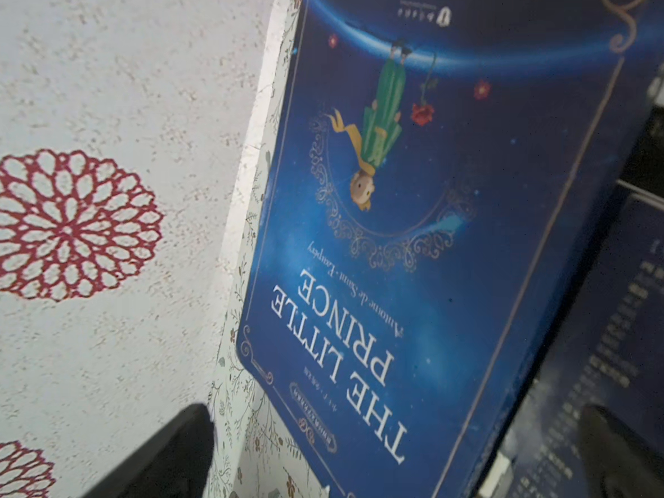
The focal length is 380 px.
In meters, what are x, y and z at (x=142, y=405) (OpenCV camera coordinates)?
(-0.267, 0.209, 0.631)

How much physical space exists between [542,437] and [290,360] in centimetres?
12.1

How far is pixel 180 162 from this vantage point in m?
0.467

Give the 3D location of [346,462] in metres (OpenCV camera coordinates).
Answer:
(0.008, 0.084, 0.170)

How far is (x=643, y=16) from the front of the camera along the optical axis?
7.1 centimetres

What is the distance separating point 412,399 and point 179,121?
1.330 ft

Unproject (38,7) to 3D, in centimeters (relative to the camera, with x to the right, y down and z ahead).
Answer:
(-24.4, -19.3, 35.3)

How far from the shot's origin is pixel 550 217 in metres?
0.092

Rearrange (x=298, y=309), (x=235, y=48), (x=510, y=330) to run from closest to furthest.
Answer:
(x=510, y=330) → (x=298, y=309) → (x=235, y=48)

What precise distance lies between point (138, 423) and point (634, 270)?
701 mm

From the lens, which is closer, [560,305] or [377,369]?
[560,305]

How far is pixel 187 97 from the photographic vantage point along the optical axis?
0.434 metres

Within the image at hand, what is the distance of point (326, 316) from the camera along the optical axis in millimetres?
176

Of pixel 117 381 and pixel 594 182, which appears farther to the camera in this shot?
pixel 117 381

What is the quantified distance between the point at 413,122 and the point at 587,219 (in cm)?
6.4

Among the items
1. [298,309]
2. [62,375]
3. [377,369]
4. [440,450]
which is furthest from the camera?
[62,375]

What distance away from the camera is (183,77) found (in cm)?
42.1

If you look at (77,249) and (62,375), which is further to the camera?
(62,375)

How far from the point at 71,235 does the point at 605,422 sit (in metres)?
0.513

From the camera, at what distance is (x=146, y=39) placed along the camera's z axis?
1.284 ft

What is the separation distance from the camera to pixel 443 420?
0.128 m

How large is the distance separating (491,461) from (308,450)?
0.303 ft

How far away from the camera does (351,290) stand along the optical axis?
160 millimetres
